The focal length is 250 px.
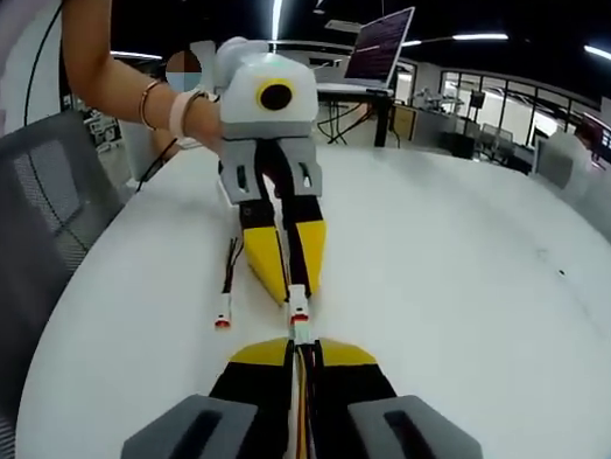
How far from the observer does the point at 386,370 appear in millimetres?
128

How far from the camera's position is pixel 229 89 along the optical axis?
0.477 feet

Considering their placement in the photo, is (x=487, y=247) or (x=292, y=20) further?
(x=292, y=20)

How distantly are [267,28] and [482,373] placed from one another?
599.6 cm

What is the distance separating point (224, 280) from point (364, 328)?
0.371 feet

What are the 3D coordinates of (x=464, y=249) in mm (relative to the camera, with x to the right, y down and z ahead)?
(185, 22, 242)

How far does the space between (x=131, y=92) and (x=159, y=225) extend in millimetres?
188

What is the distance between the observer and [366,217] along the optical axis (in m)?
0.28

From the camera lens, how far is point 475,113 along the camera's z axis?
3601 mm

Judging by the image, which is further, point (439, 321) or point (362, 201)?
point (362, 201)

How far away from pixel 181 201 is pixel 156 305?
0.18 metres

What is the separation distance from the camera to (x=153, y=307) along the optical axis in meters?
0.15

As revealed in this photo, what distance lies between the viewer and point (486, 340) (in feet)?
0.46

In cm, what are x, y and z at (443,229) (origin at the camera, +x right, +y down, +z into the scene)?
(17.4, 0.0, 27.5)

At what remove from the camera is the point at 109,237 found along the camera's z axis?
22.0 cm

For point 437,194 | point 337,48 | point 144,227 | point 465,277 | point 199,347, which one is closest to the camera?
point 199,347

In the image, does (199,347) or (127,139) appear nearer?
(199,347)

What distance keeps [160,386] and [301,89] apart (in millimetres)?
215

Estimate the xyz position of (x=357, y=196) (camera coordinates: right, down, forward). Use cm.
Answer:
(7.2, -4.5, 33.3)

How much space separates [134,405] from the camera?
89 mm

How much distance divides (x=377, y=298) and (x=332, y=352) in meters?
0.09

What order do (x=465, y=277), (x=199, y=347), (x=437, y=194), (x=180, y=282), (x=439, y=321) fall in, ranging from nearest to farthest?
1. (x=199, y=347)
2. (x=439, y=321)
3. (x=180, y=282)
4. (x=465, y=277)
5. (x=437, y=194)

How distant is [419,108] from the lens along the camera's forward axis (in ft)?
12.60
